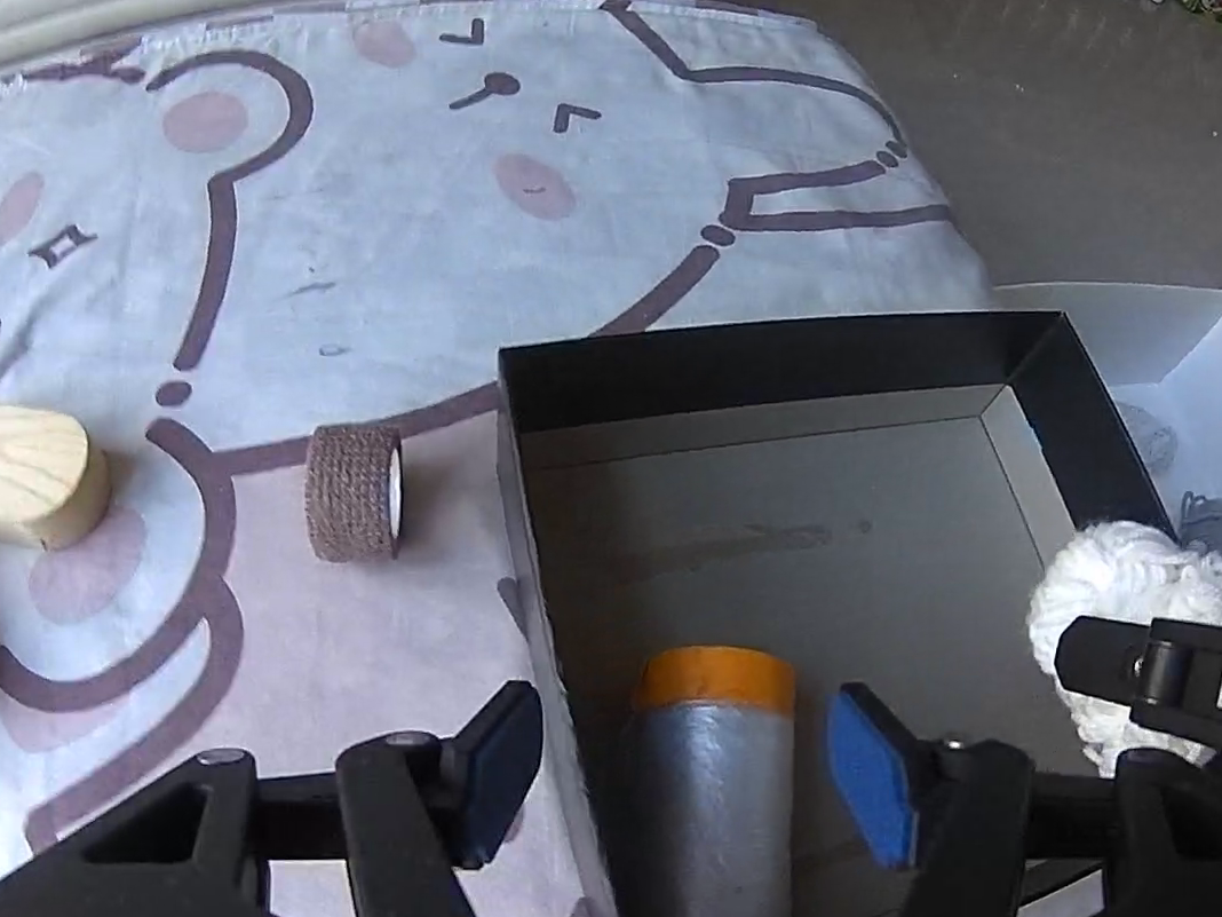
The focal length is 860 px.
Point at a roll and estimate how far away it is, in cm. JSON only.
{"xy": [714, 785], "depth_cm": 21.3}
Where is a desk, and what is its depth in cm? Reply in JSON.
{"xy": [346, 219], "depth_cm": 31.8}
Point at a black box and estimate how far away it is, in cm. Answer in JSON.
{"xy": [780, 368], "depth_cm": 26.2}
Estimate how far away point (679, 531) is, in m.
0.275
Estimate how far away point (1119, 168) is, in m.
0.773
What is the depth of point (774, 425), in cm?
29.1
